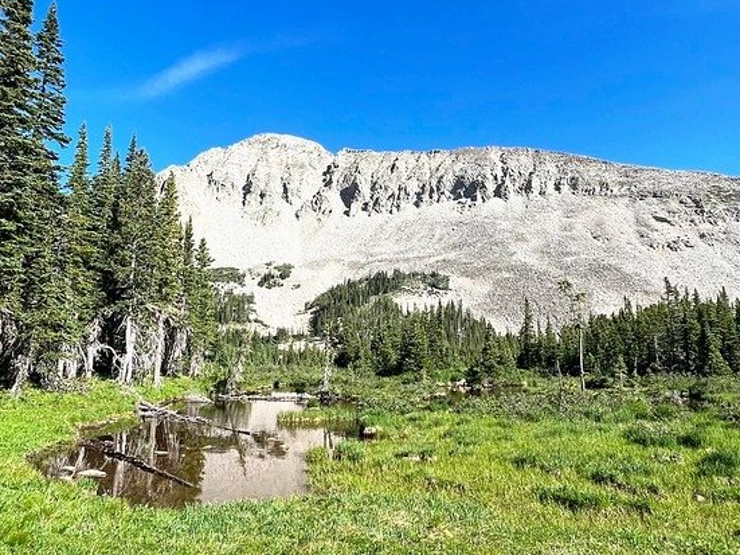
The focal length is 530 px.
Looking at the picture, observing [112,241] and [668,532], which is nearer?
[668,532]

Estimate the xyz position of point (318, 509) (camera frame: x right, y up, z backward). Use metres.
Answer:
(-1.39, -6.33, -14.80)

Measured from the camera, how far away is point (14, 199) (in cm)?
2804

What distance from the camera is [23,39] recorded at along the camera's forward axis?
99.0 ft

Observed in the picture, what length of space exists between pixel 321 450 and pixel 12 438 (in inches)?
508

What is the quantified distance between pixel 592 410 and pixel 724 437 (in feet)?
41.6

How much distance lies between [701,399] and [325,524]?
4938 centimetres

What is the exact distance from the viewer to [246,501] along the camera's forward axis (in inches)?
619

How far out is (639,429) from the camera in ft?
81.7

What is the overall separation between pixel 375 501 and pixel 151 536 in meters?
6.32

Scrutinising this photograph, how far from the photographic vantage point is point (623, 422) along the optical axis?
2920 centimetres

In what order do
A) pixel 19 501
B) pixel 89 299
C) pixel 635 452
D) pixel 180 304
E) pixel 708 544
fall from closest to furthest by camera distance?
1. pixel 708 544
2. pixel 19 501
3. pixel 635 452
4. pixel 89 299
5. pixel 180 304

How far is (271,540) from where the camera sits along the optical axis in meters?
11.7

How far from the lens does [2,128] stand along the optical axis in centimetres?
2862

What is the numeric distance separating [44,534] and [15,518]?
1.17 m

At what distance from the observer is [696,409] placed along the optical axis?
125 ft

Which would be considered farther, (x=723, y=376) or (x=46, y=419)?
(x=723, y=376)

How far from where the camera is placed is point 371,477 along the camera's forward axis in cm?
1979

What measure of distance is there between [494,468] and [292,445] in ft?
42.2

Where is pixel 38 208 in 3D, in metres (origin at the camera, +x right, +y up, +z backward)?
(-20.45, 4.25, -32.82)

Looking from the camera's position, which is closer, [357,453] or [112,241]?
[357,453]

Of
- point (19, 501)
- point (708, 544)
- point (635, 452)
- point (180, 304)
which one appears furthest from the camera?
point (180, 304)

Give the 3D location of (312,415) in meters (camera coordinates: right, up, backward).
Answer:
(-4.46, -10.67, -41.66)
